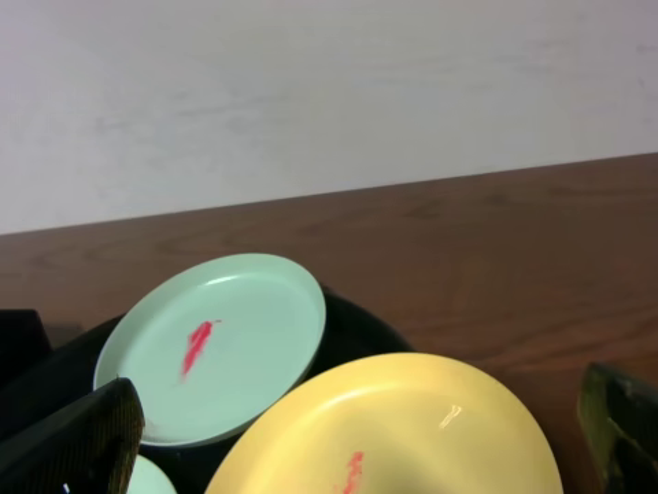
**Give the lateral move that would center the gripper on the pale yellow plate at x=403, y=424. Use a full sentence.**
In the left-right direction, the pale yellow plate is displaced from the claw by 1.3 inches to the right.

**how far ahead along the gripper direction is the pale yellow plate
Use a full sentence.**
Along where the gripper points, the separation between its tips and the pale yellow plate is 4.9 inches.

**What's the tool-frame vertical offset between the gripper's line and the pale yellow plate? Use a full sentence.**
In the gripper frame, the vertical correction needed to align with the pale yellow plate is 5.3 inches down.

